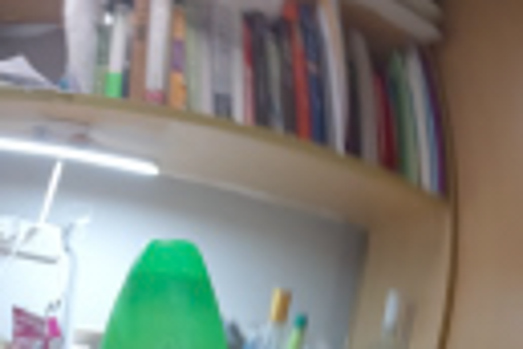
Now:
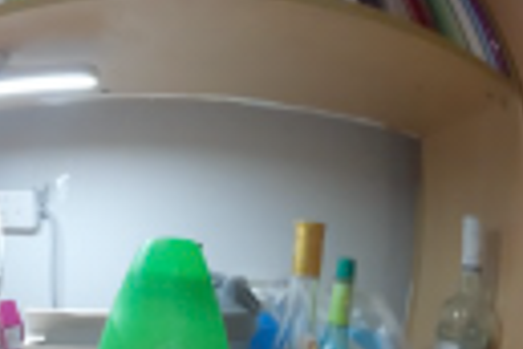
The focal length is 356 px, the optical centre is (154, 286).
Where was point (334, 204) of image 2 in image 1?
[294, 271]
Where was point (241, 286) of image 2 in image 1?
[234, 326]
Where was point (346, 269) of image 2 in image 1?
[301, 320]
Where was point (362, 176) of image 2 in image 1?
[319, 251]
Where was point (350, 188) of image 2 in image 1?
[308, 260]
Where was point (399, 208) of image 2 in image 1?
[345, 278]
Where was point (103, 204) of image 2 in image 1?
[116, 249]
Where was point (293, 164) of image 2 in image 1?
[267, 237]
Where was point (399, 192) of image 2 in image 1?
[347, 265]
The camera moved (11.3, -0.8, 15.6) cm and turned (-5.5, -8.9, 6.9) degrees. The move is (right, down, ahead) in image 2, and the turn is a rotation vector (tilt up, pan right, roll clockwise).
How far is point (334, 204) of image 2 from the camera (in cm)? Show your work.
Match in image 1: (294, 271)
Lens distortion: too large to triangulate
Estimated depth ≈ 56.6 cm
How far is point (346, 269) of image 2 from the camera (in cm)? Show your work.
Match in image 1: (301, 320)
Lens distortion: too large to triangulate
Estimated depth ≈ 33.3 cm
